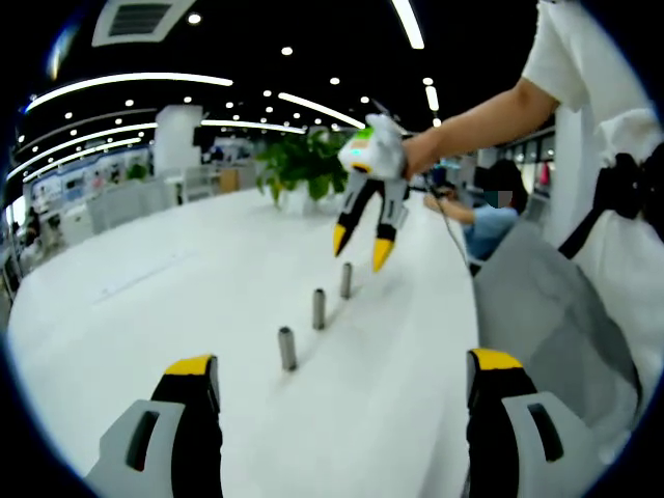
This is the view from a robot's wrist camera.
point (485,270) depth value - 40 cm
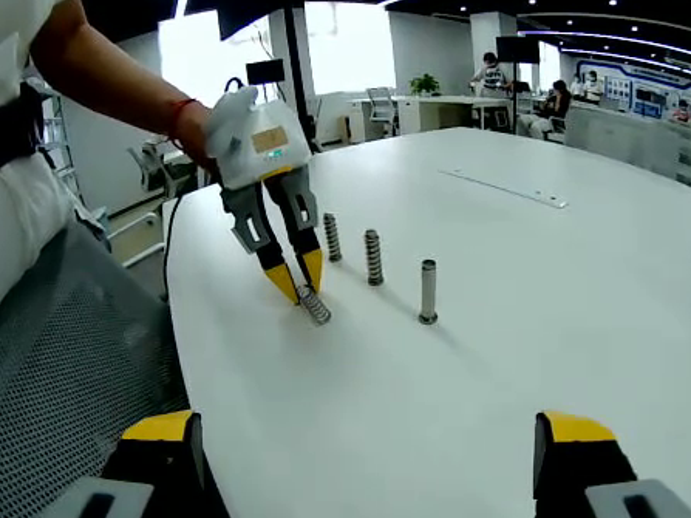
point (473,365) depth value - 23 cm
